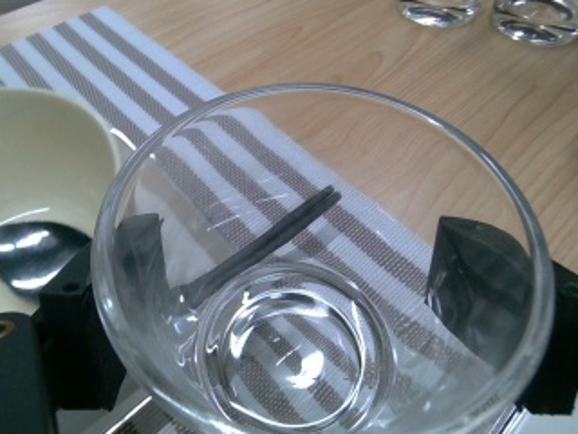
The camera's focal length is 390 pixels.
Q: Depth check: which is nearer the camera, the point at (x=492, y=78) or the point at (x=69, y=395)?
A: the point at (x=69, y=395)
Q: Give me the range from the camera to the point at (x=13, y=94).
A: I'd say 15.2 centimeters.
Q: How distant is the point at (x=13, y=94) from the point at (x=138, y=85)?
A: It's about 11.6 centimeters.
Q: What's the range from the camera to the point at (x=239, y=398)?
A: About 11.6 centimeters.
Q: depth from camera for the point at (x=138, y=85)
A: Its depth is about 26.1 centimeters.
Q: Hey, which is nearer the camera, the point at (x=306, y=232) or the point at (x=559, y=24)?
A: The point at (x=306, y=232) is nearer.
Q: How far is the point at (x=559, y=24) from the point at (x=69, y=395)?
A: Looks like 36.6 centimeters.
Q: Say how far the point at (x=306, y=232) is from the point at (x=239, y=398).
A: It's about 6.9 centimeters.
